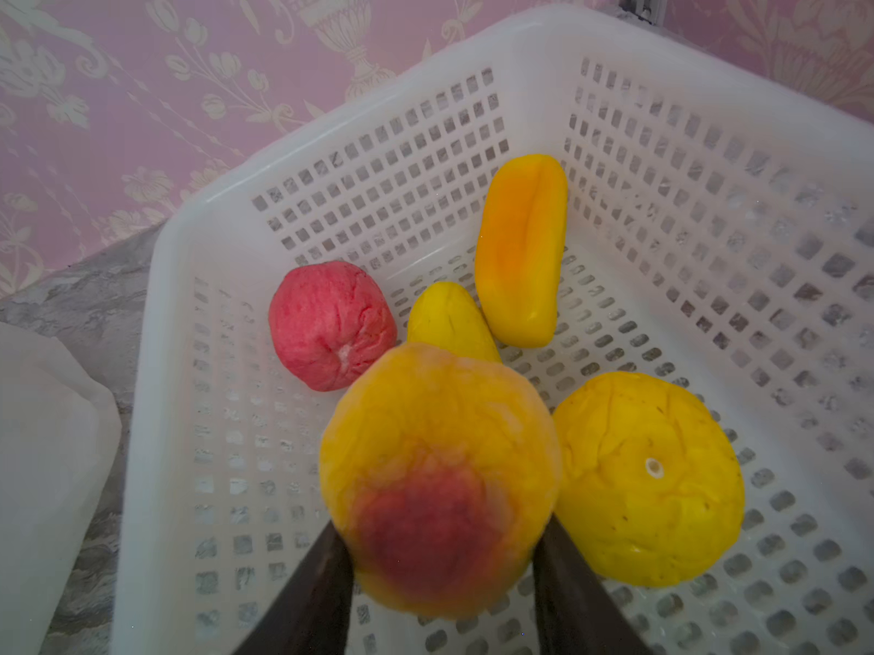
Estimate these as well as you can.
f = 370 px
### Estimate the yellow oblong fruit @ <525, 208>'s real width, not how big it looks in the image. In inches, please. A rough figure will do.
It's about 2 inches across.

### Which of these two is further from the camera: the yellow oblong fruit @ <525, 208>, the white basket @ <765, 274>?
The yellow oblong fruit is more distant.

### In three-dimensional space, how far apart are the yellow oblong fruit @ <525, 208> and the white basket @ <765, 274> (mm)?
They're about 112 millimeters apart.

